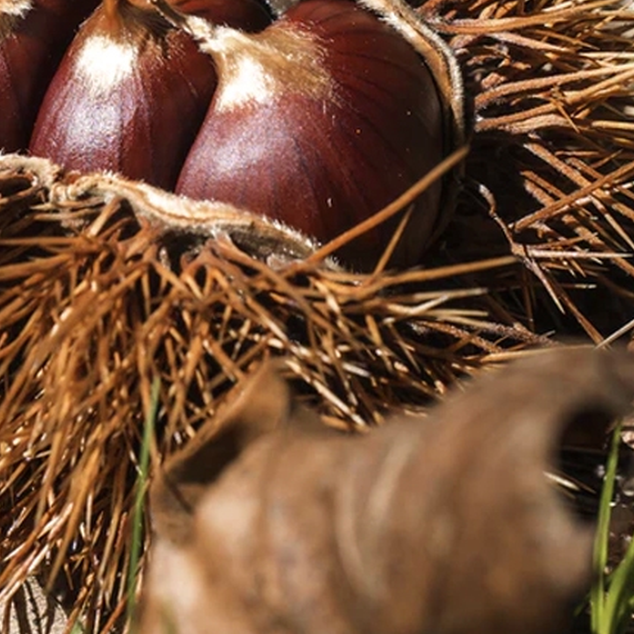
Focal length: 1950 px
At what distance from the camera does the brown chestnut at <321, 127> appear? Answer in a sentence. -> The camera is separated from the brown chestnut at <321, 127> by 6.9 in.
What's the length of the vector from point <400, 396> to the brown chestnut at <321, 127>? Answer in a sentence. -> distance from point <400, 396> to the brown chestnut at <321, 127> is roughly 1.0 in
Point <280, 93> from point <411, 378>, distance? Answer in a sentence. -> The distance of point <280, 93> from point <411, 378> is about 1.1 in.
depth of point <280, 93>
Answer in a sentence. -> Seen from the camera, point <280, 93> lies at a depth of 6.9 in.
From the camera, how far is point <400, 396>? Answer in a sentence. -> The z-distance from the camera to point <400, 396> is 7.1 in.
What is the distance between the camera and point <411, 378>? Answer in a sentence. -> Point <411, 378> lies at roughly 7.0 in from the camera.
